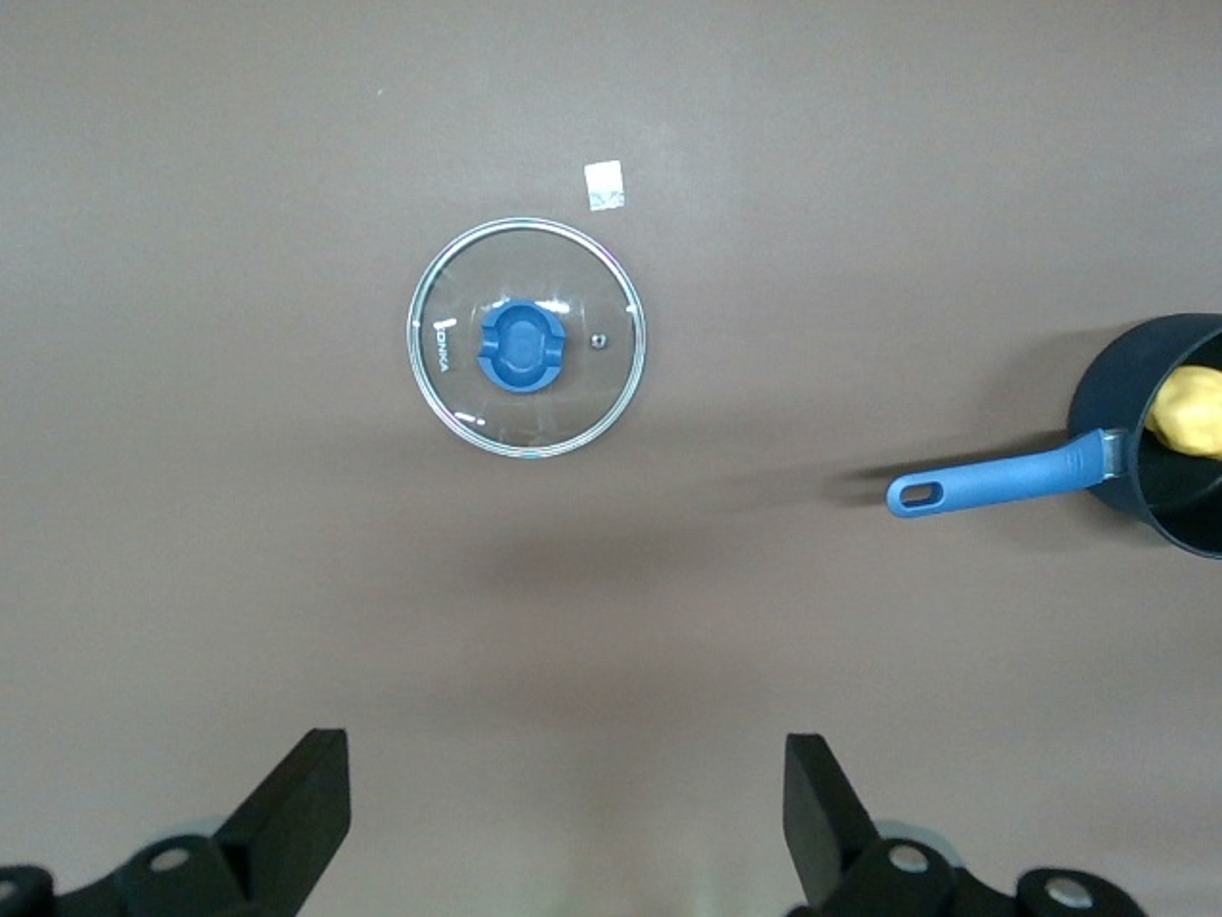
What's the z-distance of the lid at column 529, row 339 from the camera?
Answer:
49.7 cm
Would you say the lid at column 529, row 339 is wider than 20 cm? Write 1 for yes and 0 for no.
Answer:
0
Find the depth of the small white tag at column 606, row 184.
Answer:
51.1 cm
